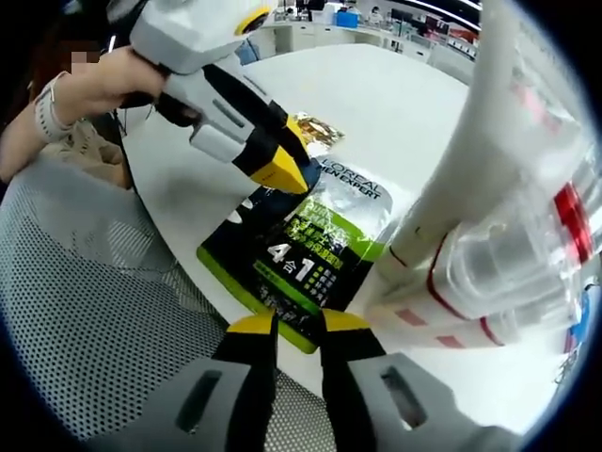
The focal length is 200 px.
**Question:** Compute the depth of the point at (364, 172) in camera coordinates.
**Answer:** The depth is 179 mm.

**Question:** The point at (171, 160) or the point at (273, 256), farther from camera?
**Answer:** My answer is the point at (171, 160).

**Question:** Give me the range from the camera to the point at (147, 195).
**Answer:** Maybe 179 mm.

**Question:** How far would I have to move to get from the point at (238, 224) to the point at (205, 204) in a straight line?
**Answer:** My estimate is 44 mm.

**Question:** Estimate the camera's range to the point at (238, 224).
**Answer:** The point at (238, 224) sits about 153 mm away.

